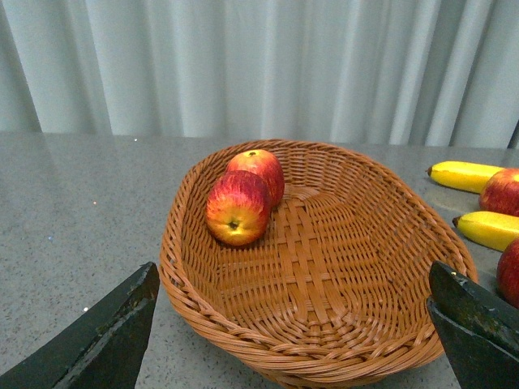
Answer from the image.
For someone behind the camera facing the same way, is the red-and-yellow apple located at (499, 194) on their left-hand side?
no
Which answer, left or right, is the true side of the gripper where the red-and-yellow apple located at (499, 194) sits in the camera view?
right
